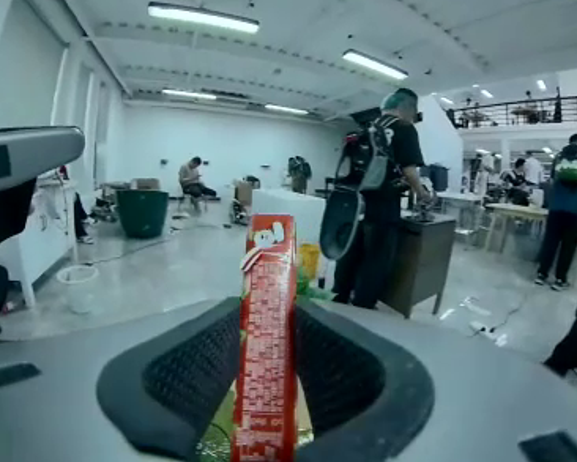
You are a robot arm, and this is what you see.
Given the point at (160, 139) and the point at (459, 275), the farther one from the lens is the point at (160, 139).
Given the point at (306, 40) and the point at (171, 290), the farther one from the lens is the point at (306, 40).
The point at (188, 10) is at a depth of 1.57m.
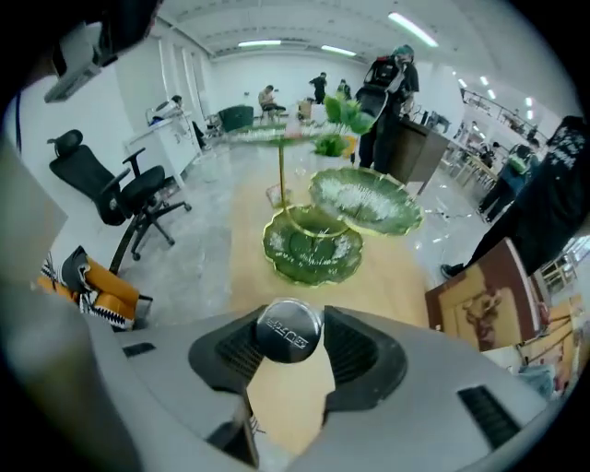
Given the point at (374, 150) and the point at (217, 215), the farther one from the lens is the point at (374, 150).
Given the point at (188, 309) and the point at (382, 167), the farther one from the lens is the point at (382, 167).
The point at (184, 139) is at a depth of 1.31m.
